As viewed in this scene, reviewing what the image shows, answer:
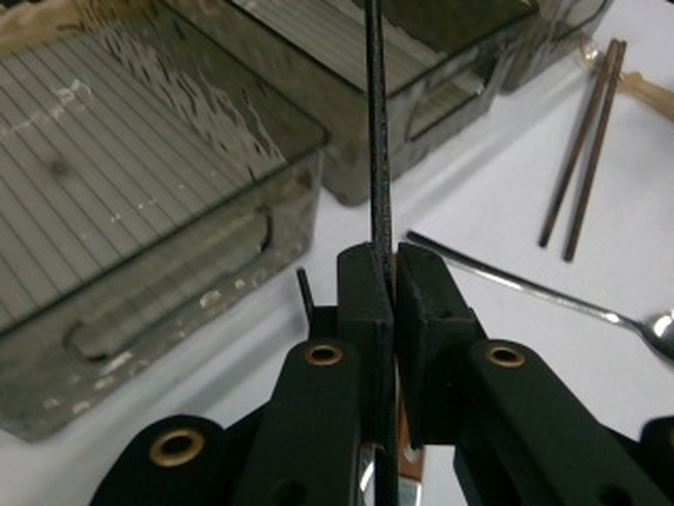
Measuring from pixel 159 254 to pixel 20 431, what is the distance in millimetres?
85

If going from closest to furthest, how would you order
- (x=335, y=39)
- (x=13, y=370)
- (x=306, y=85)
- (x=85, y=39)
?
(x=13, y=370), (x=306, y=85), (x=85, y=39), (x=335, y=39)

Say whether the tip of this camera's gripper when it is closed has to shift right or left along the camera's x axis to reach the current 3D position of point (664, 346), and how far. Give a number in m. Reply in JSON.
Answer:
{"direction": "right", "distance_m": 0.159}

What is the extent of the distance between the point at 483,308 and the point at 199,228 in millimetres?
152

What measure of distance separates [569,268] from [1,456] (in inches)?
11.18

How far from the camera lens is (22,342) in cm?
13.0

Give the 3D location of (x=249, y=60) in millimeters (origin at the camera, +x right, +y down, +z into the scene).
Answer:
(-46, -103, 244)

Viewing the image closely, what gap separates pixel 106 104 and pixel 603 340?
0.318 meters

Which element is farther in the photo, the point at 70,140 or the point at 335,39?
the point at 335,39

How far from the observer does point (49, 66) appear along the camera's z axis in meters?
0.297

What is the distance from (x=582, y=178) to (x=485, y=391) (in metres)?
0.286

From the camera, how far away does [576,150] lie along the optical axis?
0.310 metres

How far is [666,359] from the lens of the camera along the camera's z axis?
23.5 cm

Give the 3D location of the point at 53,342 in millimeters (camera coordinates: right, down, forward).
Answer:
(-87, 27, 141)

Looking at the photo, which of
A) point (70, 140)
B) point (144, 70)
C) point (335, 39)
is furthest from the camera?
point (335, 39)

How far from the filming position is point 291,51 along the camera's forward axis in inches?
8.48

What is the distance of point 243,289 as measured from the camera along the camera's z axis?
21.6 centimetres

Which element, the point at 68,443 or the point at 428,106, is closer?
the point at 68,443

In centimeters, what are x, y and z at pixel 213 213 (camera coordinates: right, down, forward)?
(-4.2, -1.3, 15.8)

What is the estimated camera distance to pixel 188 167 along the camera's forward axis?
0.867ft

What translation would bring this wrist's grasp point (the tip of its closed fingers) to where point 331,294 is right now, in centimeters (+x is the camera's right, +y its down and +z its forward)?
(-1.4, 1.3, 11.9)

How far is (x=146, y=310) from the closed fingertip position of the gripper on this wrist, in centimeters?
9.9

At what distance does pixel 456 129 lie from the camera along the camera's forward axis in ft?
0.978

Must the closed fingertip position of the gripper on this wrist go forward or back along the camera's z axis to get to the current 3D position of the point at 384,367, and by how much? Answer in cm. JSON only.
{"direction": "back", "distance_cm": 3.3}

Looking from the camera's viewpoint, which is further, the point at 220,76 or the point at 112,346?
the point at 220,76

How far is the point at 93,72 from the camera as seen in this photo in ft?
0.980

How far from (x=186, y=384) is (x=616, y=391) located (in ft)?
0.671
